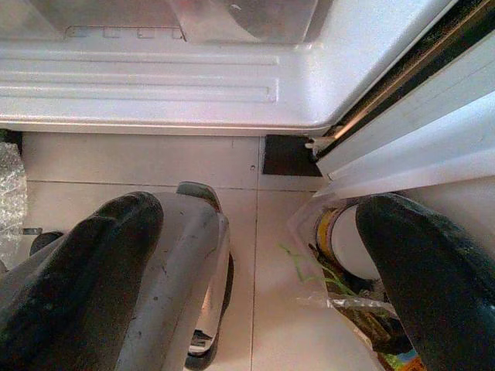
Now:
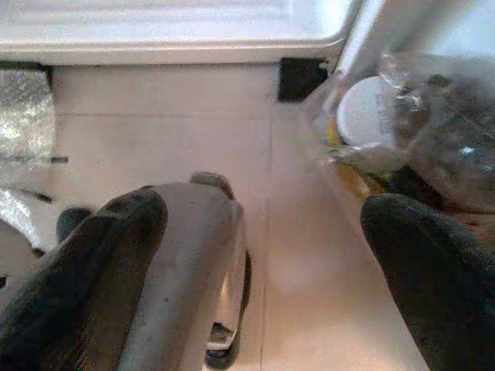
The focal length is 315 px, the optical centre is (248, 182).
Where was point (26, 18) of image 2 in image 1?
out of view
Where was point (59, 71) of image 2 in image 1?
[31, 138]
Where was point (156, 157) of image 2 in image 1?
hidden
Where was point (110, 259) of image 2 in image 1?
on the gripper
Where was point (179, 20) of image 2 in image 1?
[162, 99]
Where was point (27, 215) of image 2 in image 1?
out of view
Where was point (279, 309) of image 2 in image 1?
out of view
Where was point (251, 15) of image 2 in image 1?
[238, 98]
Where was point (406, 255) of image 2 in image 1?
on the gripper
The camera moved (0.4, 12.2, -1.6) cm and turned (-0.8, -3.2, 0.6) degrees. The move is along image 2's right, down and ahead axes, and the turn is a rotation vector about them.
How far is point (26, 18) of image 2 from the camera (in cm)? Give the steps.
Match in image 1: out of view, so can't triangulate
Depth by eye ≈ 50.3 cm
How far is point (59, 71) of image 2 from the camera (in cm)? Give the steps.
Match in image 1: (31, 138)
Lens distortion: small
Corrected for the turn = (31, 138) rotated by (0.8, 3.2, -0.6) degrees = (55, 137)
Parallax in y = 137 - 71 = 66 px
Pixels from centre = 137 - 182 = -45 px
Depth = (focal length * move down - pixels from centre * move ahead) / parallax = (315 * 12.2 - (-45) * (-1.6)) / 66 = (3843 - 72) / 66 = 3771 / 66 = 57.1 cm
